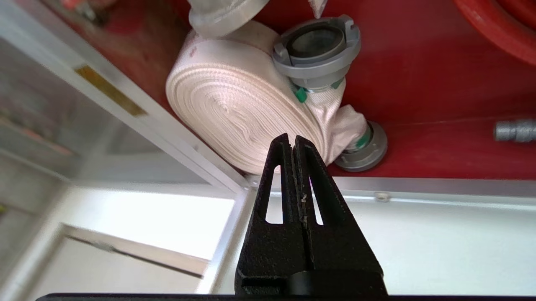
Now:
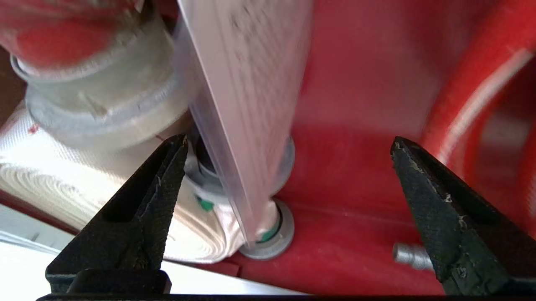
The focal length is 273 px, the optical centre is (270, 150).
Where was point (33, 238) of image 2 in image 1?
[195, 148]
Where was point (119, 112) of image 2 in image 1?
[237, 1]
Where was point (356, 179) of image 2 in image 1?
[437, 72]
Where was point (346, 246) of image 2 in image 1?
[444, 148]
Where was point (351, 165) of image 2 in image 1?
[426, 56]
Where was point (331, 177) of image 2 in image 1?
[411, 78]
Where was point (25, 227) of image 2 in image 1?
[190, 139]
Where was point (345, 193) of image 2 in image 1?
[431, 95]
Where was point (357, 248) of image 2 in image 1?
[456, 147]
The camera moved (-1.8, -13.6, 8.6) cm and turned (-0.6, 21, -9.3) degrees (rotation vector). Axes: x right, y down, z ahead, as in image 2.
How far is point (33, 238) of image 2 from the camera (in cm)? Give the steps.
Same point in image 1: (195, 148)
Lens distortion: small
With the camera's turn undone = (195, 148) rotated by (0.6, -21, 9.3) degrees = (71, 121)
Shift in y = 121 - 238 = -117 px
Pixels from centre = 121 - 150 = -29 px
Depth = (focal length * move down - pixels from centre * move ahead) / shift = (273 * (-13.6) - (-29) * 8.6) / (-117) = (-3712.8 - (-249.4)) / (-117) = -3463.4 / (-117) = 29.6 cm
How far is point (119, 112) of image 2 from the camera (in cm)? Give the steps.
Same point in image 1: (237, 1)
Lens distortion: small
With the camera's turn undone = (237, 1) rotated by (0.6, -21, 9.3) degrees = (155, -31)
Shift in y = -31 - 112 = -143 px
Pixels from centre = -31 - 150 = -181 px
Depth = (focal length * move down - pixels from centre * move ahead) / shift = (273 * (-13.6) - (-181) * 8.6) / (-143) = (-3712.8 - (-1556.6)) / (-143) = -2156.2 / (-143) = 15.1 cm
